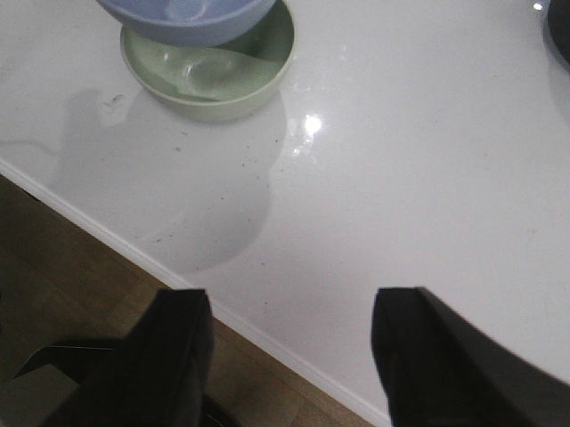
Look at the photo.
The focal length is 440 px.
From the lens, the point at column 534, row 142 is about 38 cm away.
The range from the camera to the point at column 438, row 61 is 41 cm.
The camera sees the point at column 548, row 316 at a depth of 32 cm.
Relative to the camera, the point at column 53, row 285 is deeper than the point at column 450, row 322 by 96 cm.
The range offset of the point at column 256, row 376 beyond the point at column 486, row 310 is 62 cm.
The actual distance between the point at column 53, row 285 and the point at column 450, row 322 is close to 113 cm.
